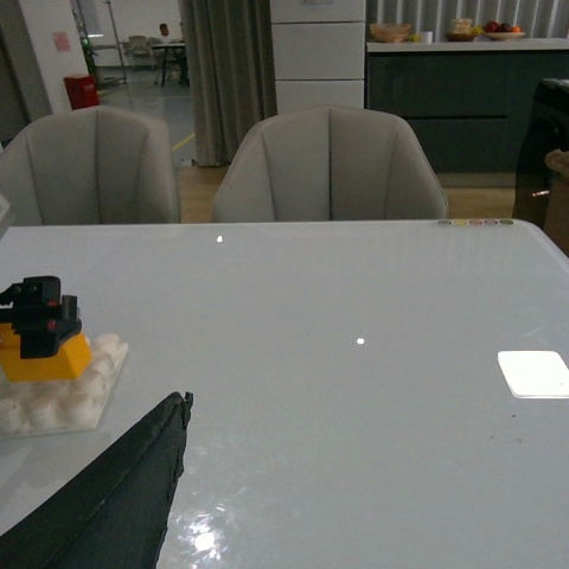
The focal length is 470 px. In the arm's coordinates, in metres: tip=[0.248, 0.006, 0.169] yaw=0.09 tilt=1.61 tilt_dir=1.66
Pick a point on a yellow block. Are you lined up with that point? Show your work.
Yellow block: pixel (74, 356)
Where the gripper would land if it went straight down: below the image
Gap right in the image ≈ -0.232 m
Gap up in the image ≈ 0.260 m
Image right, in the arm's axes = (cos(yaw), sin(yaw)) = (cos(0.09), sin(0.09)) = (0.996, 0.090)
Image up, in the arm's axes = (-sin(yaw), cos(yaw)) = (-0.090, 0.996)
Move = gap right × image right + gap up × image up = -0.232 × (0.996, 0.090) + 0.260 × (-0.090, 0.996) = (-0.254, 0.238) m
Goal = tip + move = (0.248, 0.006) + (-0.254, 0.238) = (-0.006, 0.244) m
Length of the move = √((-0.254)² + 0.238²) = 0.348 m
Lined up (within 0.02 m)? 0.348 ≥ 0.02, so no
